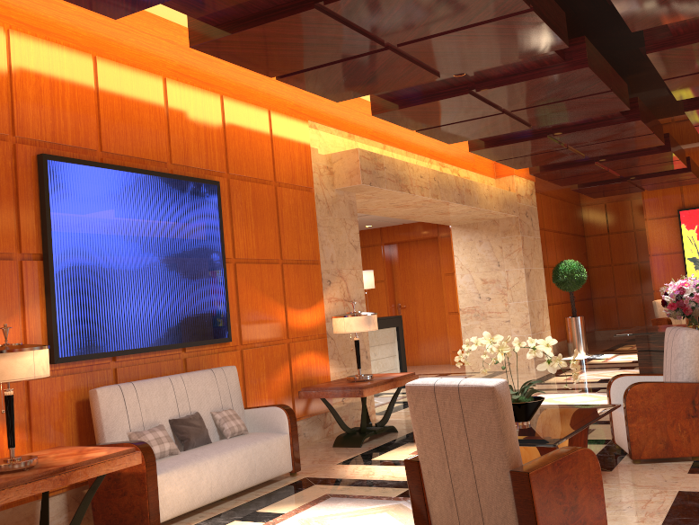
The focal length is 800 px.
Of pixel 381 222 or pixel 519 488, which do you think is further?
pixel 381 222

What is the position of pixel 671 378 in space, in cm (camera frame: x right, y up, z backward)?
(248, -89, -626)

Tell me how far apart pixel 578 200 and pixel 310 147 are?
1340cm

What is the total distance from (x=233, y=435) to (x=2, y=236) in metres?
2.34

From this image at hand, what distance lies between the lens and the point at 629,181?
50.8 feet

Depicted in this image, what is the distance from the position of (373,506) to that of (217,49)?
3.39 metres

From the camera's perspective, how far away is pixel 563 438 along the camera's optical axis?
15.2 feet

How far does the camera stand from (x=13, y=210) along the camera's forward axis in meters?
5.22

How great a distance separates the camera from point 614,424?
6.54 m

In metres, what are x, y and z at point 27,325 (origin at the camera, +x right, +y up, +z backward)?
(-2.15, -0.42, -5.23)

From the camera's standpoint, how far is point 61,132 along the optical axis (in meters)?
5.65

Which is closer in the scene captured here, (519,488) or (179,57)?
(519,488)

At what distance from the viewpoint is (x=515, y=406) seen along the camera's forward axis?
5.12 meters

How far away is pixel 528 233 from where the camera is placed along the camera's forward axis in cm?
1498

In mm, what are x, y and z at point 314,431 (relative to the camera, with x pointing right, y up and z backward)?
(-372, -1765, -8330)

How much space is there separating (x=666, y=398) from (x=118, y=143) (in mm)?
4579

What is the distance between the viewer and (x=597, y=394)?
401 inches

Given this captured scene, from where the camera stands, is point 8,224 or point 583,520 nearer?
point 583,520

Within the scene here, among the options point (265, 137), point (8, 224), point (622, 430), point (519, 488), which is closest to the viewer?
point (519, 488)

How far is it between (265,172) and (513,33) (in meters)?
2.95

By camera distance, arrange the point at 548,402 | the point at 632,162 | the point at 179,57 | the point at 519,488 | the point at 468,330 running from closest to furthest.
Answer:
1. the point at 519,488
2. the point at 179,57
3. the point at 548,402
4. the point at 632,162
5. the point at 468,330

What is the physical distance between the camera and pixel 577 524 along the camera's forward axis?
11.9 ft

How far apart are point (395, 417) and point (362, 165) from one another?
3014mm
